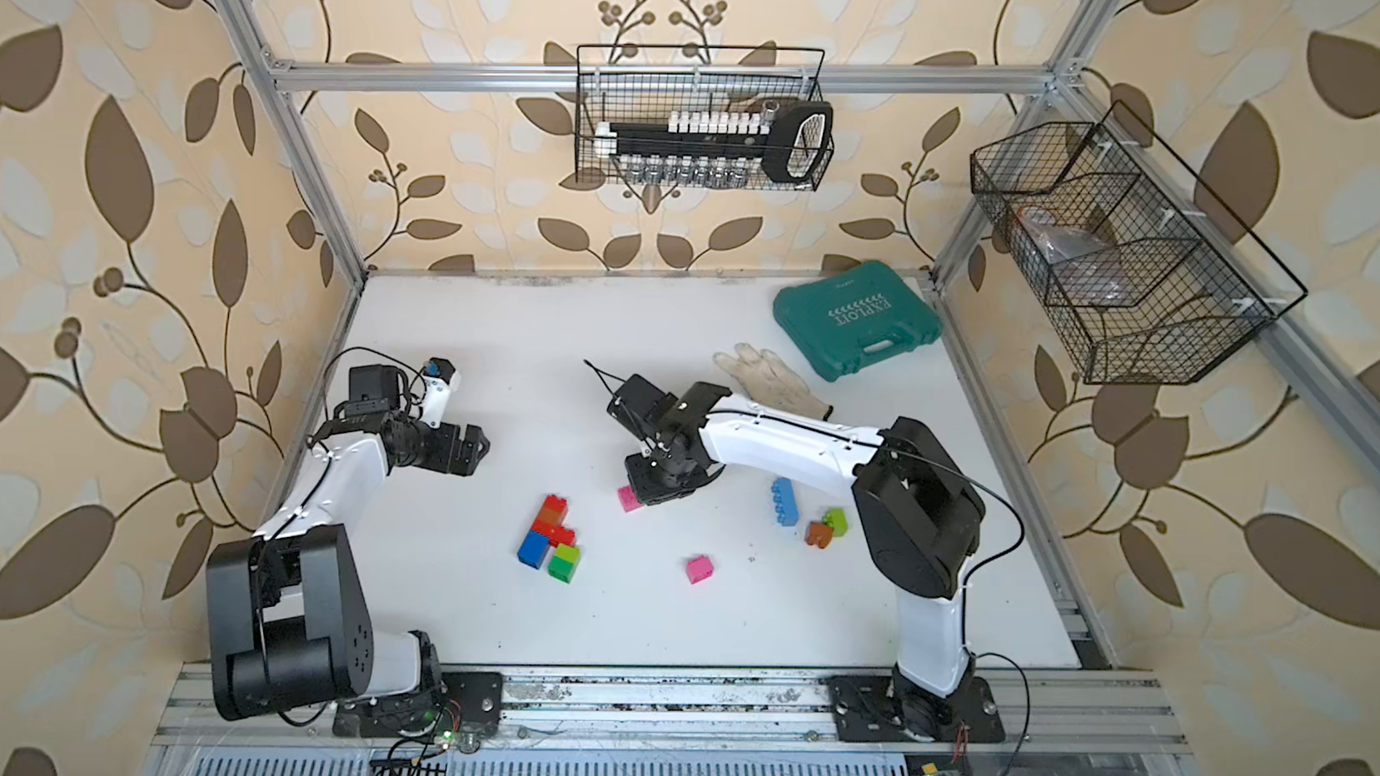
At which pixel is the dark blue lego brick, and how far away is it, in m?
(534, 549), 0.879 m
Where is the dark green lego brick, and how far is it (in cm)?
(560, 569), 84.5 cm
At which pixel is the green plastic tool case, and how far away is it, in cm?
(843, 318), 109.0 cm
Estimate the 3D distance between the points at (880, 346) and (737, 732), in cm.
66.6
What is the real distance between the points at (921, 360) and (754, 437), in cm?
63.8
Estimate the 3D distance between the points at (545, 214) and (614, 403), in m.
0.531
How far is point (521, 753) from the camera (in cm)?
72.8
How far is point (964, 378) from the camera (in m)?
1.089
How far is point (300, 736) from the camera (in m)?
0.738
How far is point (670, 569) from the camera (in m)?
0.859
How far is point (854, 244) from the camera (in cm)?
120.3
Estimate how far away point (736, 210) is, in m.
1.139
